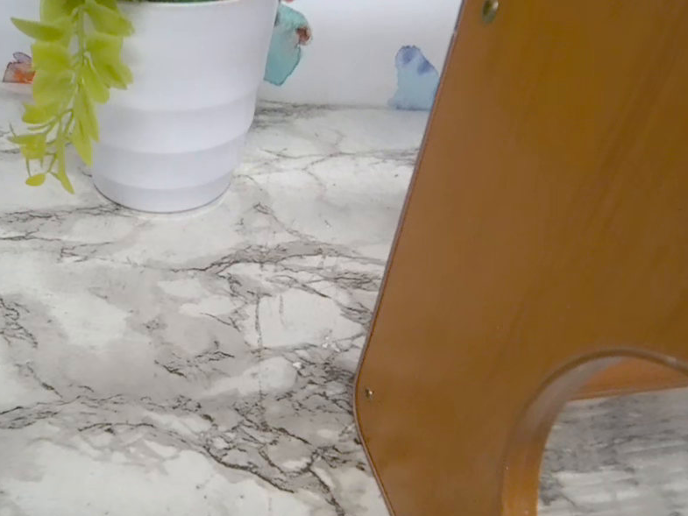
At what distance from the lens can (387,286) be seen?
0.693 ft

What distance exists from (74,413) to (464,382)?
0.148 meters

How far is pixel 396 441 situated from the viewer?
0.690 ft

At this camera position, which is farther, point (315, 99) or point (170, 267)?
point (315, 99)

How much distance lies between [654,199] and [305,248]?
22.6 cm

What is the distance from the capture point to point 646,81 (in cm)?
12.1

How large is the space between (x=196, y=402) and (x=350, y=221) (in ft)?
0.521

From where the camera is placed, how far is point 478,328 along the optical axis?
167mm

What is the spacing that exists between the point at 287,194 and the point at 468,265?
217 millimetres

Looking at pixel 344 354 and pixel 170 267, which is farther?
pixel 170 267

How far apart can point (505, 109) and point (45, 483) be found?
0.603 ft

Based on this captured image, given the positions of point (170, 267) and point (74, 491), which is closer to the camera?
point (74, 491)

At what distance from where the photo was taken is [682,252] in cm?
11.5

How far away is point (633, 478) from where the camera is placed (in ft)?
0.837

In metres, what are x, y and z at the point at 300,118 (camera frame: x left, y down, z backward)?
(0.037, -0.097, -0.458)

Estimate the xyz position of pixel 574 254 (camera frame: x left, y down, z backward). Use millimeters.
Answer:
(-45, 0, -136)

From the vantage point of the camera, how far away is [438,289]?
182 mm

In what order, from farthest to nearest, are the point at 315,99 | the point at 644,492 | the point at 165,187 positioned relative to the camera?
the point at 315,99 > the point at 165,187 > the point at 644,492

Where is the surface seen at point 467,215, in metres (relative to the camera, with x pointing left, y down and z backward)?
(-0.030, -0.010, -0.170)

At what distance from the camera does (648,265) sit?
0.121m

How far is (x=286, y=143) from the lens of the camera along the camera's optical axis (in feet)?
1.391

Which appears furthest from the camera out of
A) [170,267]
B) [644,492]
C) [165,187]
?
[165,187]

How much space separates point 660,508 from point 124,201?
0.280 meters
